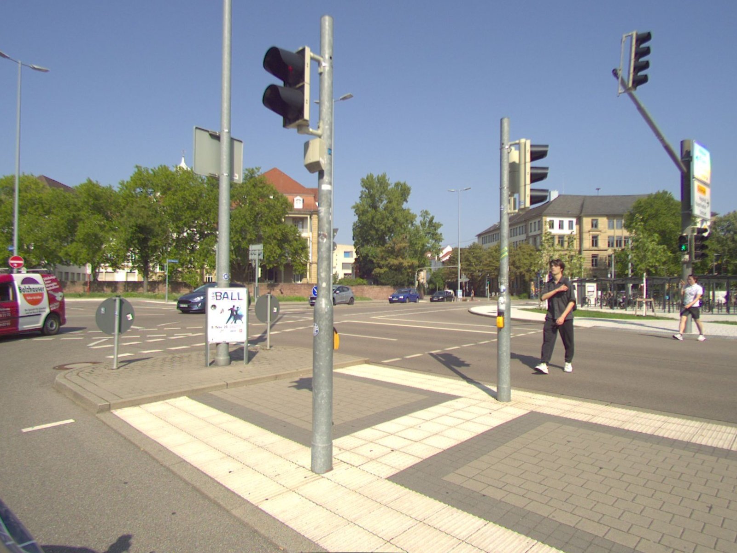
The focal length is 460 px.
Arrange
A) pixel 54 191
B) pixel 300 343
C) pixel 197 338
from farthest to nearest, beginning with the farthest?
pixel 54 191
pixel 197 338
pixel 300 343

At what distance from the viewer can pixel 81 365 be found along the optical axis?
8299 mm

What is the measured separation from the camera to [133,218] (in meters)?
48.2

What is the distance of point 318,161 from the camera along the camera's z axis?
11.4 ft

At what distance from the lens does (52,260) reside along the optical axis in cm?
6739

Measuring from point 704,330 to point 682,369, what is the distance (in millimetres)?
9892

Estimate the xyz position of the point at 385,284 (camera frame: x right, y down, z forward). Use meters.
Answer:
(2.73, 1.23, 76.38)

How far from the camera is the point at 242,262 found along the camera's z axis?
217 feet

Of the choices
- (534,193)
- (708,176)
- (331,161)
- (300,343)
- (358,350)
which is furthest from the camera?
(708,176)

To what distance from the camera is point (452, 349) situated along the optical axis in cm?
1037

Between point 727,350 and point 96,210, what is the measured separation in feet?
243

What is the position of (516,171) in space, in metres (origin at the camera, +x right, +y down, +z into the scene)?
(1.90, -1.32, 5.98)

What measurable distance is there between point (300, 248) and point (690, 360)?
62.6m

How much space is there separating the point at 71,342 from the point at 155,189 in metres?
61.9

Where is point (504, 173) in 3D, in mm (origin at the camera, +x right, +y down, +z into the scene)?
(1711, -1264, 5846)

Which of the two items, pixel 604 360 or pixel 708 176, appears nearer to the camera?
pixel 604 360

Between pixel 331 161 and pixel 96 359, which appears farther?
pixel 96 359

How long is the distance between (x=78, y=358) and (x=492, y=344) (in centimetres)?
915

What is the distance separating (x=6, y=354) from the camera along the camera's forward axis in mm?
9733

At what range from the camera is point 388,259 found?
79.0 meters

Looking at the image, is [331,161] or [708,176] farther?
[708,176]

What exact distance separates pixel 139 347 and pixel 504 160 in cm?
929

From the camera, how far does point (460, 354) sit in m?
9.69
